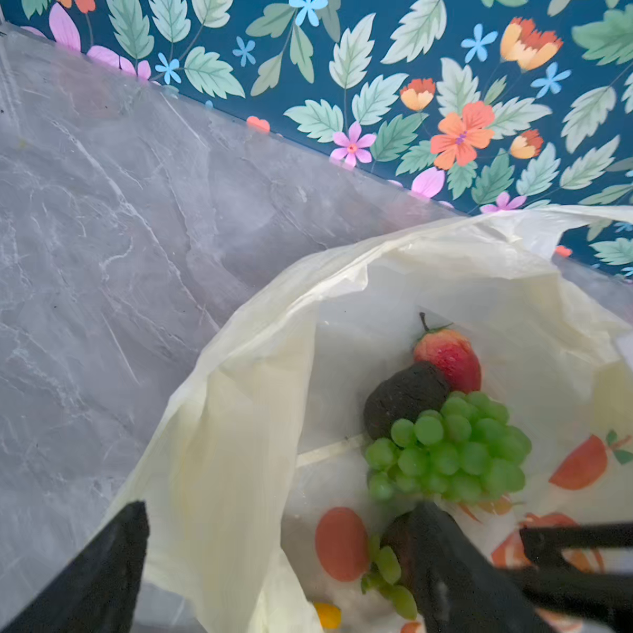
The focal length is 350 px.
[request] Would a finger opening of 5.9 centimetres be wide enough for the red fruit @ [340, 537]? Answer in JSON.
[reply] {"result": true}
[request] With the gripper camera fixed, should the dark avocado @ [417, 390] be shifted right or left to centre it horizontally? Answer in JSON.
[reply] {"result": "left"}
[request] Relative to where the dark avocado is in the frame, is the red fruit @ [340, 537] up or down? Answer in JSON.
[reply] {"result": "down"}
